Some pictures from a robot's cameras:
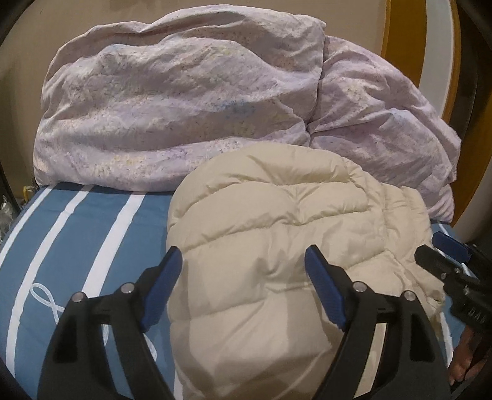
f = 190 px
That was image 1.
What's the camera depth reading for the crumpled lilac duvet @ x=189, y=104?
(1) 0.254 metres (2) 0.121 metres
1
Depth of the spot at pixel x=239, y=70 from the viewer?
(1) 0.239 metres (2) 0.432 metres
1
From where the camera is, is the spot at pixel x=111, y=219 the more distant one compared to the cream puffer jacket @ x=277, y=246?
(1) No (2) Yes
2
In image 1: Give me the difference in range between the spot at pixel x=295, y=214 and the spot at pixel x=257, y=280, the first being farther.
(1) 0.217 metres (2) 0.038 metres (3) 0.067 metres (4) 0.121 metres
2
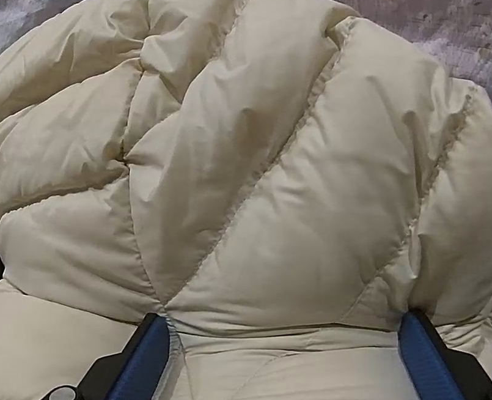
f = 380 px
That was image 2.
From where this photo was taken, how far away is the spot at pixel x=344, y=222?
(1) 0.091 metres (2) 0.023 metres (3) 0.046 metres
1
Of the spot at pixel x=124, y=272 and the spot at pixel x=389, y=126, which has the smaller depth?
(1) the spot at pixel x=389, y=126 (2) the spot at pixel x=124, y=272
1
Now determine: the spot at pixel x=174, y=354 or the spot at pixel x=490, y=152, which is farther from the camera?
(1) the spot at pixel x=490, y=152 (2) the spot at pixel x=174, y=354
2
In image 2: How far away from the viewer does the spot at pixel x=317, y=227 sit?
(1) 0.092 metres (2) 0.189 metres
1
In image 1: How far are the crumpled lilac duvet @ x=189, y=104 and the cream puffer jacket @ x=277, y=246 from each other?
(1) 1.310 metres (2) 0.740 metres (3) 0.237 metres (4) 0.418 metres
3
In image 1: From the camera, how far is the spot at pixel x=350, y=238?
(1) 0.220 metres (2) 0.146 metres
2
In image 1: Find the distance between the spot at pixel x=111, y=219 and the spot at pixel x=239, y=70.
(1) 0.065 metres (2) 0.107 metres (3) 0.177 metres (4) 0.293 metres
4
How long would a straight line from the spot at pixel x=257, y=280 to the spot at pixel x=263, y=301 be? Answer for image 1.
0.014 metres
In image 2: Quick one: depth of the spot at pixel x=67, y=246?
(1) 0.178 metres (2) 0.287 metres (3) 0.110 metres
3
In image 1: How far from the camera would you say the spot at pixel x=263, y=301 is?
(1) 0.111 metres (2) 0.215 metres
1
